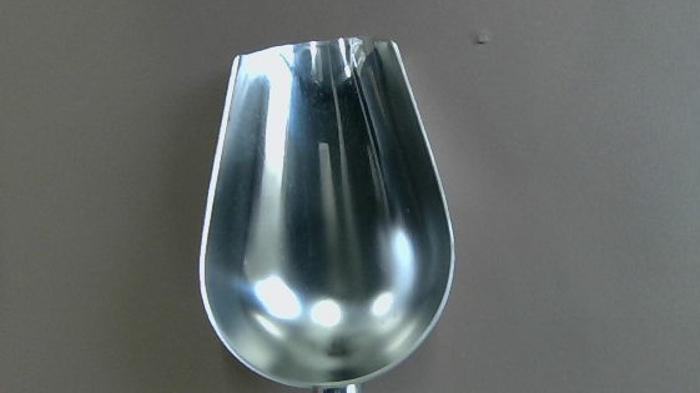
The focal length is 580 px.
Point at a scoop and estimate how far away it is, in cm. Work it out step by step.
Location: (328, 255)
Edge pixels: (201, 265), (453, 265)
Size in pixels = 453 - 201 = 252 px
Physical size ≈ 10.5 cm
Depth = focal length * physical size / size in pixels = 580 * 10.5 / 252 = 24.2 cm
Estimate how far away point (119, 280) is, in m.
0.271
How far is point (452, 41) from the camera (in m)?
0.265
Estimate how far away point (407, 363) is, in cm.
26.0
